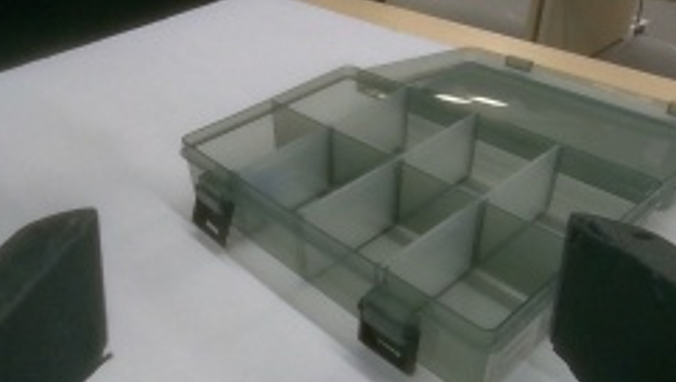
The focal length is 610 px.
box in frame: Yes
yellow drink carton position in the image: Not in the image
